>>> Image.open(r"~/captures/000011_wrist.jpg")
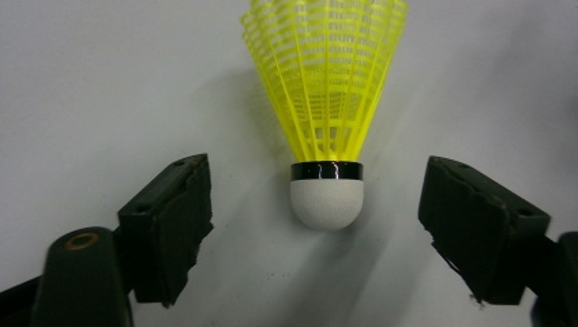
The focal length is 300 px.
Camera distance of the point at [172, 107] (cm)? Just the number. 13.5
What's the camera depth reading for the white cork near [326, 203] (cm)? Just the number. 10.1
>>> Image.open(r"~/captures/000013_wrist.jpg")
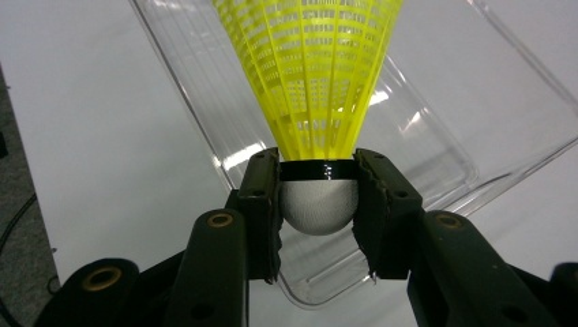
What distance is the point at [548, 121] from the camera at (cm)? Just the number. 22.3
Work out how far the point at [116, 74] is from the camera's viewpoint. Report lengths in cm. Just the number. 21.7
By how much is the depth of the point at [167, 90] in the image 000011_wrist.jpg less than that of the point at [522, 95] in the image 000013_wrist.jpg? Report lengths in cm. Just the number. 9.1
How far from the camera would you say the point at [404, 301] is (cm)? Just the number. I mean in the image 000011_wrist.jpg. 11.2
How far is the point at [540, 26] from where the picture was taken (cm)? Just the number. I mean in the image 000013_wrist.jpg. 25.3
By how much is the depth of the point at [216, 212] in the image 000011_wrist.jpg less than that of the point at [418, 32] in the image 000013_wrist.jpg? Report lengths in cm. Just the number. 12.4
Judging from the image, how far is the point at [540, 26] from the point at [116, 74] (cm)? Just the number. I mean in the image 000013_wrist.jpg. 35.0
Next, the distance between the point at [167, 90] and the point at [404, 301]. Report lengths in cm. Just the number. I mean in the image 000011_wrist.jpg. 13.6
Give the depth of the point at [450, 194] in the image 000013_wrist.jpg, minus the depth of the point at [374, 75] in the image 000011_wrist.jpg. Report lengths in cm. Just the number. 9.8
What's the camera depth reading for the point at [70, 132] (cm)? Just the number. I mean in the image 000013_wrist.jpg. 20.1
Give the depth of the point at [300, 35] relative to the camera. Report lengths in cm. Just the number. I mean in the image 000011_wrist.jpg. 9.8
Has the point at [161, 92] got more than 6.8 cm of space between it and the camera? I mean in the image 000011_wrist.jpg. Yes
